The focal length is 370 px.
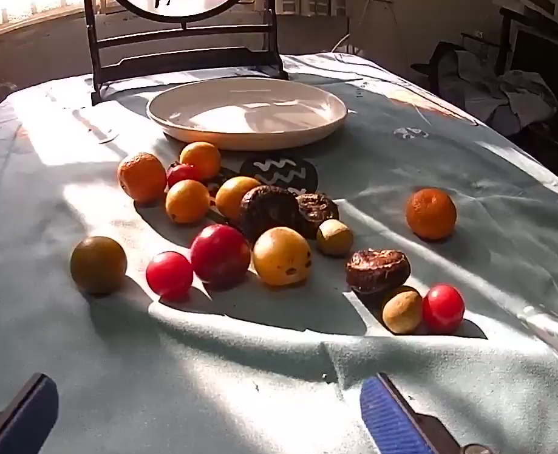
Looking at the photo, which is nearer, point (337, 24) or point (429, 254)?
point (429, 254)

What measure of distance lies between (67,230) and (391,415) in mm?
289

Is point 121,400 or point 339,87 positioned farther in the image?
point 339,87

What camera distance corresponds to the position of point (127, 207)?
12.32 inches

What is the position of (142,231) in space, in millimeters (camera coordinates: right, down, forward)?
(-109, 2, 288)

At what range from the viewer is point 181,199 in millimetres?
285

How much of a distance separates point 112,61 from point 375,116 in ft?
3.266

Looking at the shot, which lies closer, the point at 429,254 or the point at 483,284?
the point at 483,284

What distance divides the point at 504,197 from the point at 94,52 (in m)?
0.678

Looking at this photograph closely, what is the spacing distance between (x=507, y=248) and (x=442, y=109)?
0.407 meters

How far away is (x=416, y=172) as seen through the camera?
40.1 centimetres

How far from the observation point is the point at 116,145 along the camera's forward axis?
423 mm

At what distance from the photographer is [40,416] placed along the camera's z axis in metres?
0.080

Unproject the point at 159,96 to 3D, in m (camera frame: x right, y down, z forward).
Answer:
(-0.160, -0.187, 0.485)

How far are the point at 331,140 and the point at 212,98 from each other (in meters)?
0.204

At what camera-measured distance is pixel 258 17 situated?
3.954ft

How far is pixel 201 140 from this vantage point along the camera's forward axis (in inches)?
15.03

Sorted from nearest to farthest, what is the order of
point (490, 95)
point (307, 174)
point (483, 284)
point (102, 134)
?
1. point (483, 284)
2. point (307, 174)
3. point (102, 134)
4. point (490, 95)

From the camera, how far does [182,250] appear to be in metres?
0.271

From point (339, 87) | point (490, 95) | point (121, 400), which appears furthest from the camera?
point (490, 95)

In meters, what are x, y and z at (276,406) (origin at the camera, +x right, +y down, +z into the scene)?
(0.001, 0.088, 0.170)

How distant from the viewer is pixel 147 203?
1.054 feet

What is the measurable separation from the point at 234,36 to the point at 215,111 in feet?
2.882
